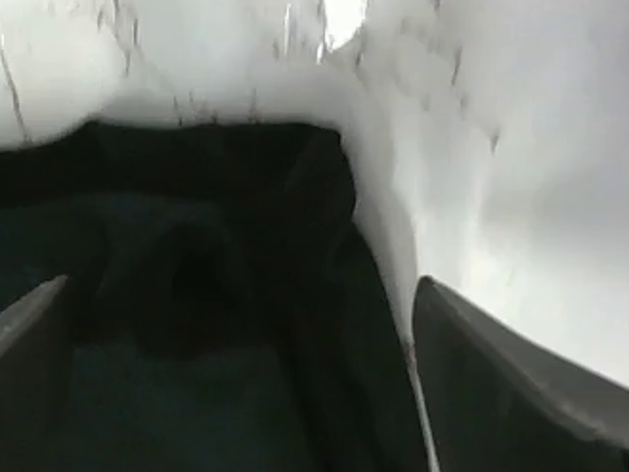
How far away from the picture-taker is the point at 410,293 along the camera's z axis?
184 millimetres

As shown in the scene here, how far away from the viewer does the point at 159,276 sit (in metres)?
0.195

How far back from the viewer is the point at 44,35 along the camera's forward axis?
18.8 centimetres

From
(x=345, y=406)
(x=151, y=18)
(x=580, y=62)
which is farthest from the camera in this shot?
(x=345, y=406)

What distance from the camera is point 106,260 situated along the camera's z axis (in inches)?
7.92

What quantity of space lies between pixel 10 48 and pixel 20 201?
4.5 centimetres

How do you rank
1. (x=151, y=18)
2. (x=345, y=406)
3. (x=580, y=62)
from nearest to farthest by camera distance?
(x=580, y=62) < (x=151, y=18) < (x=345, y=406)

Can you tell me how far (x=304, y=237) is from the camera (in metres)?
0.182

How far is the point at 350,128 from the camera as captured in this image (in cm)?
16.9

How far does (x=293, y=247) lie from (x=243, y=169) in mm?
23

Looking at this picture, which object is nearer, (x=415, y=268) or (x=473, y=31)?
(x=473, y=31)

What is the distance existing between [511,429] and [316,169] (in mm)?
88

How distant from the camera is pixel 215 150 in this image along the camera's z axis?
0.599 ft

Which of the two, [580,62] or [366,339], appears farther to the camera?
[366,339]

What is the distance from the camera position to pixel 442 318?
13.1 cm

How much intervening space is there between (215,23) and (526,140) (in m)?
0.073

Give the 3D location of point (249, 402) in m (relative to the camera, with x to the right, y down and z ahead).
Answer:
(-0.018, 0.045, 0.203)

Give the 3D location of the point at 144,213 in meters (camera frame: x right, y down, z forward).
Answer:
(-0.045, -0.006, 0.194)

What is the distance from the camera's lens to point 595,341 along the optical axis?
0.565 ft

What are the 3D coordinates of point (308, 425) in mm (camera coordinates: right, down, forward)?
(-2, 50, 201)

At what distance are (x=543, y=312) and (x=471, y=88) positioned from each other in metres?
0.054

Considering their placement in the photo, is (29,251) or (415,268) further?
(29,251)

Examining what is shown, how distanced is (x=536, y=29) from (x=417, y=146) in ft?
0.114
